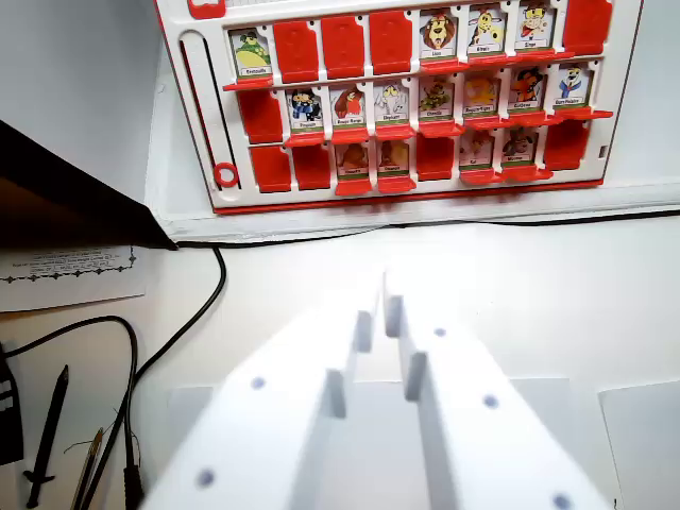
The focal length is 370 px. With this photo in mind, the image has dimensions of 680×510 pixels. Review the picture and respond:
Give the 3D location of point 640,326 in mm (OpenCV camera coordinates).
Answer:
(225, 65, 278)

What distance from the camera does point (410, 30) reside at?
9.68 inches

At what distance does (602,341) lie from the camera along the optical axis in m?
0.28

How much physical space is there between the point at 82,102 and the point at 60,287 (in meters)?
0.16

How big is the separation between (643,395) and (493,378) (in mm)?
290

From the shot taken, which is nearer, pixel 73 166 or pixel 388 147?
pixel 73 166

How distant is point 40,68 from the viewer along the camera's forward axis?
21.0 centimetres

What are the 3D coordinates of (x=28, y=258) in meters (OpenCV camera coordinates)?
(-0.277, 0.016, 0.326)

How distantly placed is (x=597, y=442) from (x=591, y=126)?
8.87 inches

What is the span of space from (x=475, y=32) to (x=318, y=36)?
0.348 feet

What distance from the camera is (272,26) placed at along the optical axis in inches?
9.68

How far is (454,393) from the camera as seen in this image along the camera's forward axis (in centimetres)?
6.1

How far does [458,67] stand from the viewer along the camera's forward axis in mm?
244

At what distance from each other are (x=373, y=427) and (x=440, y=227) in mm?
165

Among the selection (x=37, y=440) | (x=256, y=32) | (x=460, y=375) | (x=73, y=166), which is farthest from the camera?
(x=37, y=440)

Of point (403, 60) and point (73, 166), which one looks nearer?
point (73, 166)

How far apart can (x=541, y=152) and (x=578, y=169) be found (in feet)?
0.11

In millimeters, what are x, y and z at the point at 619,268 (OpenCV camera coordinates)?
(220, 21, 292)

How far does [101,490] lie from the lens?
0.878 feet

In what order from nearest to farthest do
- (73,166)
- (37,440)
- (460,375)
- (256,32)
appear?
(460,375), (73,166), (256,32), (37,440)

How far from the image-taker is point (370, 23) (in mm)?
244

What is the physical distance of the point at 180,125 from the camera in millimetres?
349

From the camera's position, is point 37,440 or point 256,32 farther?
point 37,440
